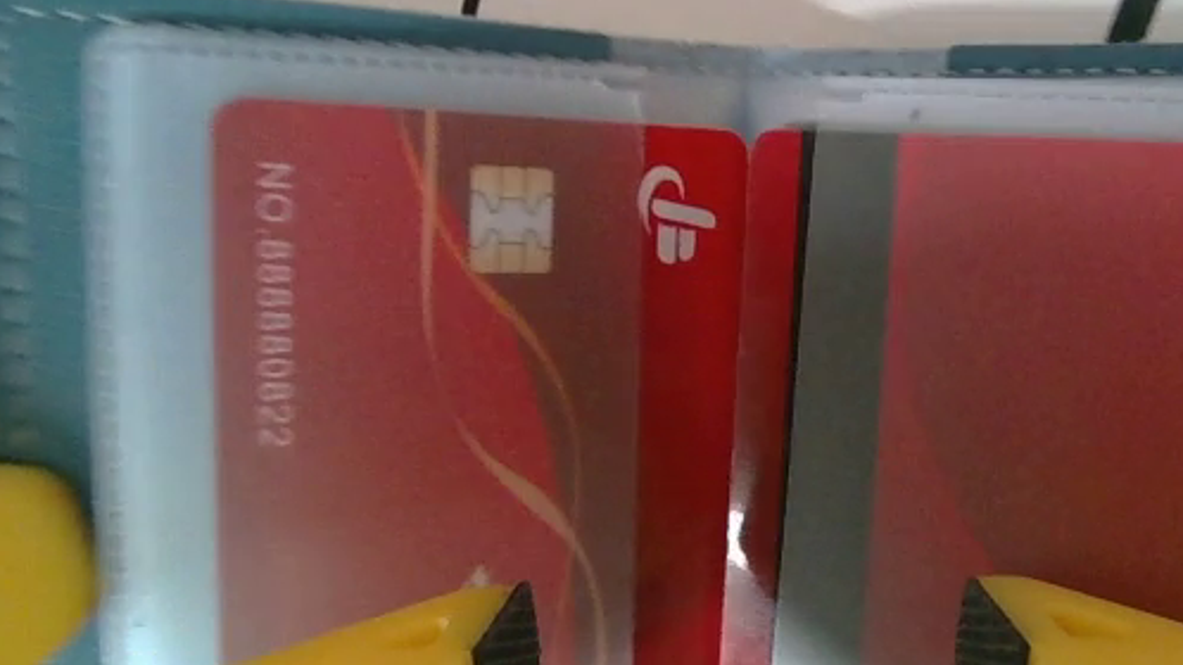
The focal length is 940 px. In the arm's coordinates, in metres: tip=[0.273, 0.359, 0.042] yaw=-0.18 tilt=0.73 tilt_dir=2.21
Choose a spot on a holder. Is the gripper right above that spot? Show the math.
Holder: at (27, 231)
Spot straight below the gripper: (815, 593)
Gap right in the picture ~ -0.042 m
Gap up in the picture ~ 0.040 m
Picture right, in the arm's axes = (cos(yaw), sin(yaw)) = (cos(-0.18), sin(-0.18)) = (0.984, -0.179)
Picture up, in the arm's axes = (-sin(yaw), cos(yaw)) = (0.179, 0.984)
Move = gap right * picture right + gap up * picture up = -0.042 * (0.984, -0.179) + 0.040 * (0.179, 0.984) = (-0.034, 0.047) m
Goal = tip + move = (0.273, 0.359) + (-0.034, 0.047) = (0.239, 0.406) m
Length of the move = sqrt((-0.034)**2 + 0.047**2) = 0.058 m
Lined up (within 0.02 m)? 0.058 >= 0.02, so no
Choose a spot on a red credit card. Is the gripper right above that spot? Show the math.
Red credit card: at (421, 395)
Spot straight below the gripper: (815, 593)
Gap right in the picture ~ -0.024 m
Gap up in the picture ~ 0.025 m
Picture right, in the arm's axes = (cos(yaw), sin(yaw)) = (cos(-0.18), sin(-0.18)) = (0.984, -0.179)
Picture up, in the arm's axes = (-sin(yaw), cos(yaw)) = (0.179, 0.984)
Move = gap right * picture right + gap up * picture up = -0.024 * (0.984, -0.179) + 0.025 * (0.179, 0.984) = (-0.019, 0.029) m
Goal = tip + move = (0.273, 0.359) + (-0.019, 0.029) = (0.254, 0.388) m
Length of the move = sqrt((-0.019)**2 + 0.029**2) = 0.035 m
Lined up (within 0.02 m)? 0.035 >= 0.02, so no
